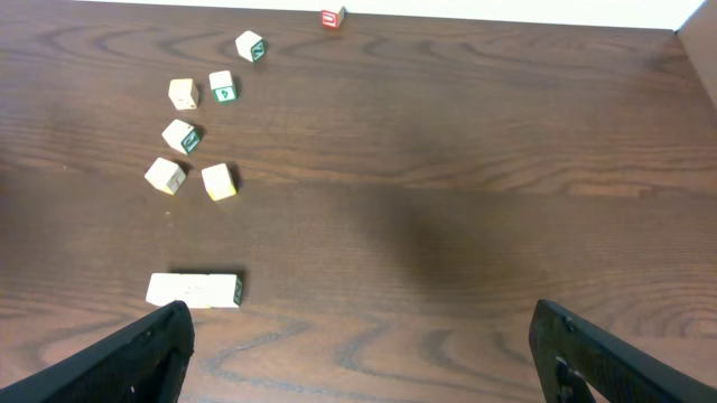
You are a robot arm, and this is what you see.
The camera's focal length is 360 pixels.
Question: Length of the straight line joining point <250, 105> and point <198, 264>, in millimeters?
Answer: About 244 mm, straight-line.

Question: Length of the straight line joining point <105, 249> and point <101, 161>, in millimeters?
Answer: About 131 mm, straight-line.

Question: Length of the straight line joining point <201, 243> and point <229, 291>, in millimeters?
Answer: About 87 mm, straight-line.

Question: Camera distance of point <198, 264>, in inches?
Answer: I'd say 16.9 in.

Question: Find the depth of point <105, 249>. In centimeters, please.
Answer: That's 43.5 cm.

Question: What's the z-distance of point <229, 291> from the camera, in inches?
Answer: Estimated at 15.3 in.

